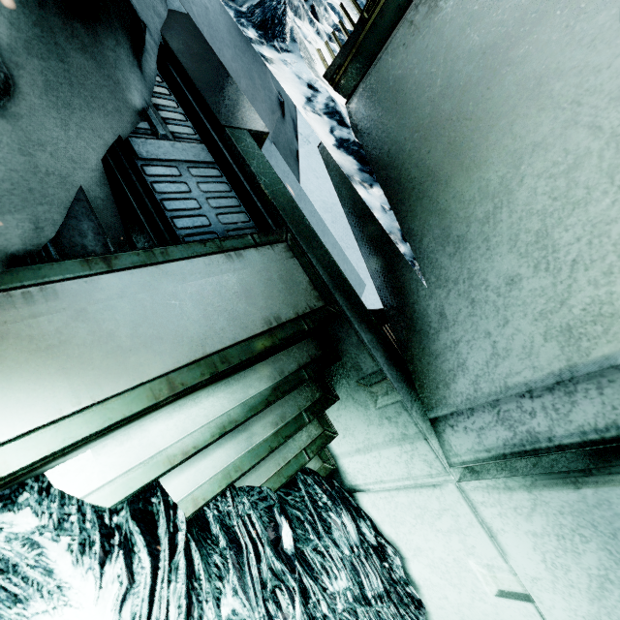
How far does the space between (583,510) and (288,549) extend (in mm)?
901

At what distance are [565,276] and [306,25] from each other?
113 inches

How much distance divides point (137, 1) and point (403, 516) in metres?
2.57

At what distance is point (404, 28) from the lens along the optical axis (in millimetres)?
1369

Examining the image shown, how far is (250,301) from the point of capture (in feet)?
3.43

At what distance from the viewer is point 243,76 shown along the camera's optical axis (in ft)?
9.41

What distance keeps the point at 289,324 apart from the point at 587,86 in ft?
3.61

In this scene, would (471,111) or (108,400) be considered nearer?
(108,400)

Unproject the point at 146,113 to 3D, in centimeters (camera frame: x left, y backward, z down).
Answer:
(67, -127, -80)

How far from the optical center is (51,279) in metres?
0.76

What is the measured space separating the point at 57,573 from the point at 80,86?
4.21 ft

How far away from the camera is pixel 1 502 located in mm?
614

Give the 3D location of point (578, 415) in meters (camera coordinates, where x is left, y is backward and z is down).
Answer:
(-0.75, -0.86, 0.29)

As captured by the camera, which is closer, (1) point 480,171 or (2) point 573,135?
(2) point 573,135

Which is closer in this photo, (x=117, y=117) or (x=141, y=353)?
(x=141, y=353)

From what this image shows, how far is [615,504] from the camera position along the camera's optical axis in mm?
830

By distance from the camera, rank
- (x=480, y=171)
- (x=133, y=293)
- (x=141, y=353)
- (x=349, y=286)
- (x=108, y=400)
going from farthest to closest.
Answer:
(x=349, y=286)
(x=480, y=171)
(x=133, y=293)
(x=141, y=353)
(x=108, y=400)

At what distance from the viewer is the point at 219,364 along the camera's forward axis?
88cm

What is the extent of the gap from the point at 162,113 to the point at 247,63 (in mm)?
2245

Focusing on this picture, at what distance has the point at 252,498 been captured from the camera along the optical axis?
114 centimetres

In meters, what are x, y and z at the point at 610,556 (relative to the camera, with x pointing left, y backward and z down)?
(-0.85, -0.87, 0.69)

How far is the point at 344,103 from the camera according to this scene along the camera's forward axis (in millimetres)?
1683

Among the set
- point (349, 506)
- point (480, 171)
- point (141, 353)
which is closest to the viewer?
point (141, 353)
